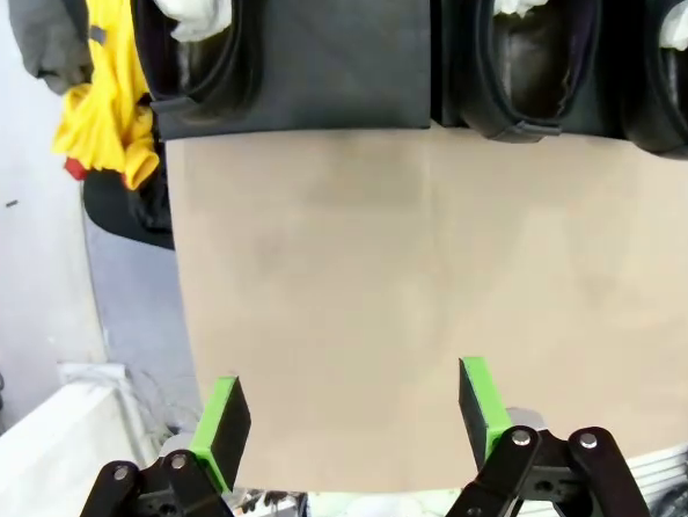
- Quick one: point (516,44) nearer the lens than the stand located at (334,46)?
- Yes.
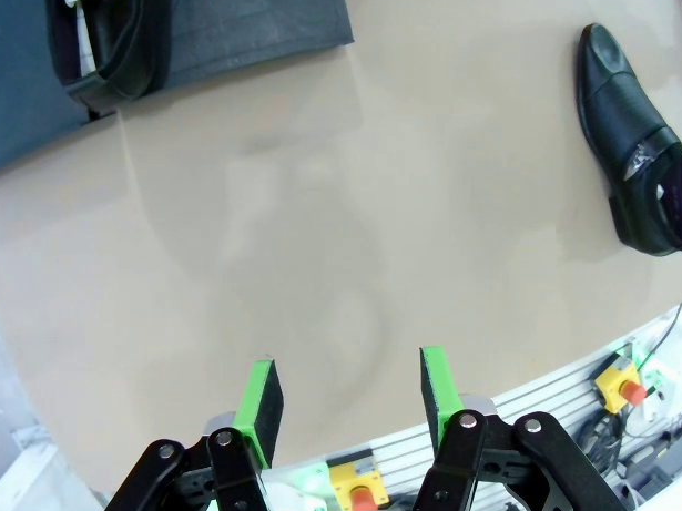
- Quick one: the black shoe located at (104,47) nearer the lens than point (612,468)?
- Yes.
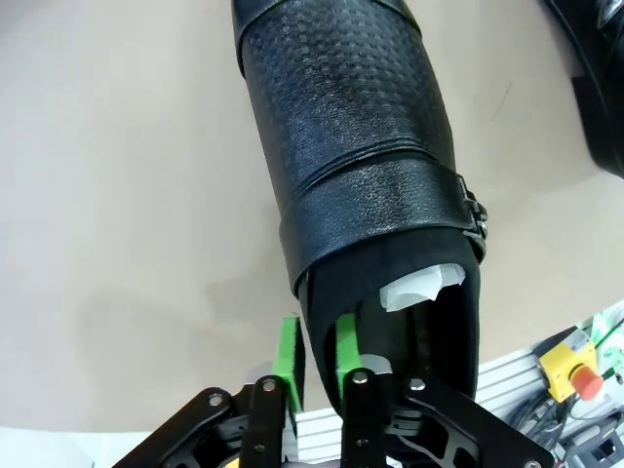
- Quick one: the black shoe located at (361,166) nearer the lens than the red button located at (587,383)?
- Yes.
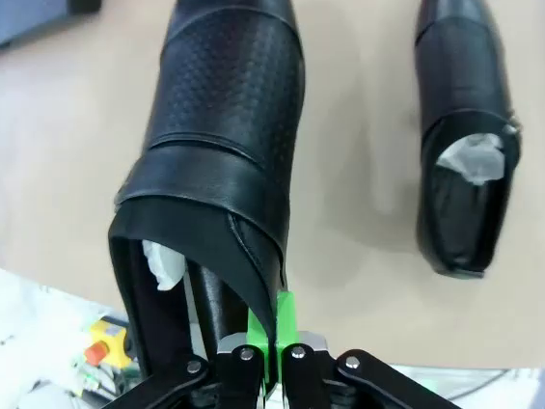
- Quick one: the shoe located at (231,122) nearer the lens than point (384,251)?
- Yes.
